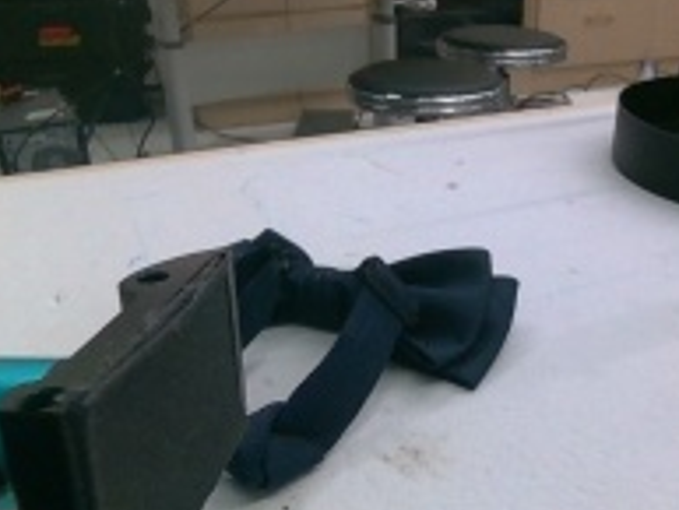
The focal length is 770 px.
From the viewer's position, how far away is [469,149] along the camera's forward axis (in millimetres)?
424

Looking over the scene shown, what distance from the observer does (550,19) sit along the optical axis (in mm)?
2840

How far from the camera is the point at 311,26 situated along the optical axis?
1972 mm

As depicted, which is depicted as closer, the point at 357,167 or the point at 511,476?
the point at 511,476

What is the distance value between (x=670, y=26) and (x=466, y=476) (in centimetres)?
336.6

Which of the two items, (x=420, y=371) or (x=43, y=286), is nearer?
(x=420, y=371)

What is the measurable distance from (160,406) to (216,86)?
187.2cm

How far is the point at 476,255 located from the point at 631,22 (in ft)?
10.26

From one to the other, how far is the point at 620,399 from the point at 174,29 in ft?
5.48

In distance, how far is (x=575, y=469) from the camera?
18.9cm

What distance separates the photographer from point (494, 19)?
270.6 centimetres

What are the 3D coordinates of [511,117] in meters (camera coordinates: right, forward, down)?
(0.110, 0.475, -0.087)

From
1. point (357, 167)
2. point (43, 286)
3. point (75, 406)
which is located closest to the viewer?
point (75, 406)

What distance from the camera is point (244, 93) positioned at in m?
1.93

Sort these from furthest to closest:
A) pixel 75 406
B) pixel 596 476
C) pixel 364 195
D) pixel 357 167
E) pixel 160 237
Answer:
pixel 357 167
pixel 364 195
pixel 160 237
pixel 596 476
pixel 75 406

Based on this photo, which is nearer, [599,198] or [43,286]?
[43,286]

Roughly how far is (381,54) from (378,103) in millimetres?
666

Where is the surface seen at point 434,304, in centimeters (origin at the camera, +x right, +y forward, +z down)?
(3.0, 23.9, 1.6)

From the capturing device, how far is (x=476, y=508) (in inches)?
7.10

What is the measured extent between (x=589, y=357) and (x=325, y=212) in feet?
0.50

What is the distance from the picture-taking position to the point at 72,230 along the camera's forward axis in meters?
0.34

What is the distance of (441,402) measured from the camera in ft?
0.71

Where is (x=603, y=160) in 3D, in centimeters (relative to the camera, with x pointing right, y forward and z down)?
(14.4, 40.1, -5.2)
